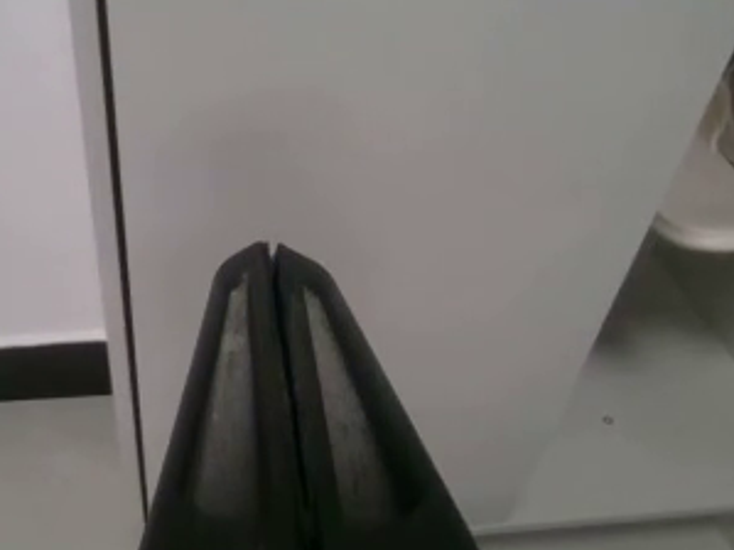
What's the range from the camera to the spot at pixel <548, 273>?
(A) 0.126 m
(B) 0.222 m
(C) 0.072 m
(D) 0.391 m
(D)
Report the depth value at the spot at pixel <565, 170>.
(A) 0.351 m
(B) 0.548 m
(A)
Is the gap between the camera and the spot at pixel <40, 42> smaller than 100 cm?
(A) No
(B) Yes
(B)
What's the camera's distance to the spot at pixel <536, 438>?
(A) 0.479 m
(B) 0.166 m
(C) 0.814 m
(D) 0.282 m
(A)
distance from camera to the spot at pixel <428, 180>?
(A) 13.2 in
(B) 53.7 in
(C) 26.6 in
(A)
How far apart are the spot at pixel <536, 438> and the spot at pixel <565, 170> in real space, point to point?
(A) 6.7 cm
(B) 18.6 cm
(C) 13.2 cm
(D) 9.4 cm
(B)
